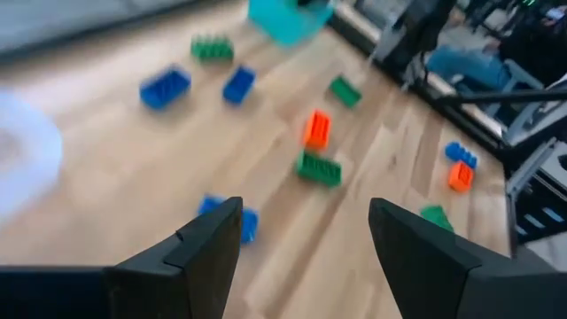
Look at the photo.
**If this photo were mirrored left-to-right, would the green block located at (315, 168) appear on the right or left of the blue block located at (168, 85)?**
left

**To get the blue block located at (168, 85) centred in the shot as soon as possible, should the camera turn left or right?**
left

